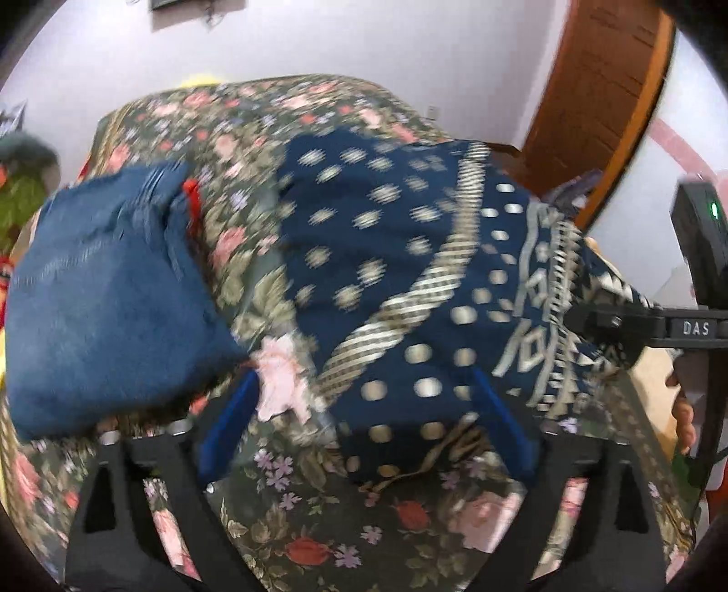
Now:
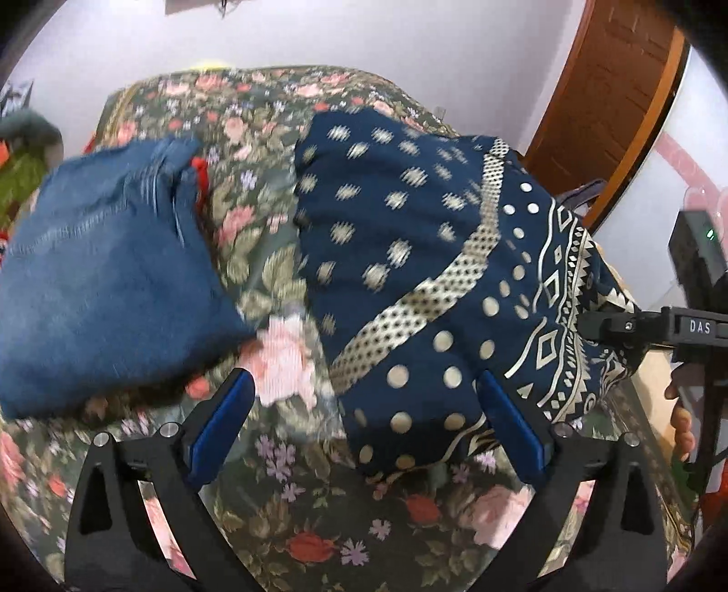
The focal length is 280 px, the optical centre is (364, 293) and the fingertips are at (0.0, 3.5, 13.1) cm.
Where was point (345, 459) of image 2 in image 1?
[339, 469]
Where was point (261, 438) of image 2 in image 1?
[260, 451]
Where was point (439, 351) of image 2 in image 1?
[414, 363]
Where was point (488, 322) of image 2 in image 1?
[462, 330]
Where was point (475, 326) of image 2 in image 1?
[449, 335]
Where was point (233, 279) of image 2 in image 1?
[228, 301]
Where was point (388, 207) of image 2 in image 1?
[356, 227]
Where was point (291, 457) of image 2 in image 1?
[288, 468]
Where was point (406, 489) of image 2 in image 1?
[397, 497]
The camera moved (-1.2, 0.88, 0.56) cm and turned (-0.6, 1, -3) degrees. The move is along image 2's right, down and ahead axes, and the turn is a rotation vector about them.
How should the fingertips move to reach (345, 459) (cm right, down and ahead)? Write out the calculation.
Match in image 1: (339, 469)
Lens distortion: too large to triangulate
Estimated depth: about 13.3 cm
Right of the camera: about -1.0 cm
Down from the camera: about 9.1 cm
From the fingertips = (right, down, depth) - fingertips = (-1.0, 9.1, 13.3) - (0.0, 3.5, 13.1) = (-1.0, 5.6, 0.2) cm
Between the fingers? no
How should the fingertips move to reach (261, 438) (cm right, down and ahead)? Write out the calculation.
Match in image 1: (260, 451)
Lens distortion: too large to triangulate
Estimated depth: about 13.5 cm
Right of the camera: about -5.8 cm
Down from the camera: about 8.2 cm
From the fingertips = (right, down, depth) - fingertips = (-5.8, 8.2, 13.5) - (0.0, 3.5, 13.1) = (-5.8, 4.7, 0.4) cm
Between the fingers? no
